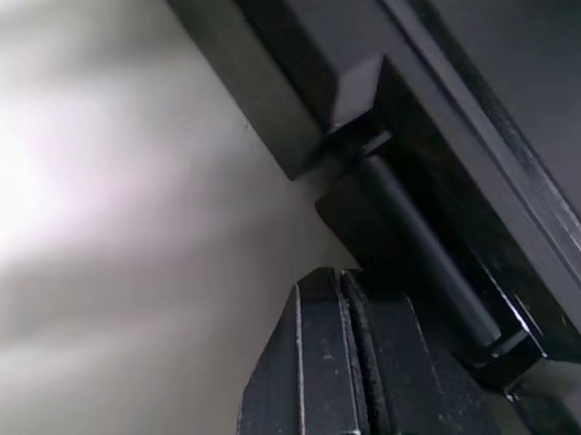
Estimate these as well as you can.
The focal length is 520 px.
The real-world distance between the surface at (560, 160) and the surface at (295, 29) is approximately 4 cm.
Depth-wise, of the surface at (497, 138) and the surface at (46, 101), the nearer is the surface at (497, 138).
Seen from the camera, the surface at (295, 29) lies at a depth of 7 cm.
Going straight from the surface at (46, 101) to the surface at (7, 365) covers 5 cm.
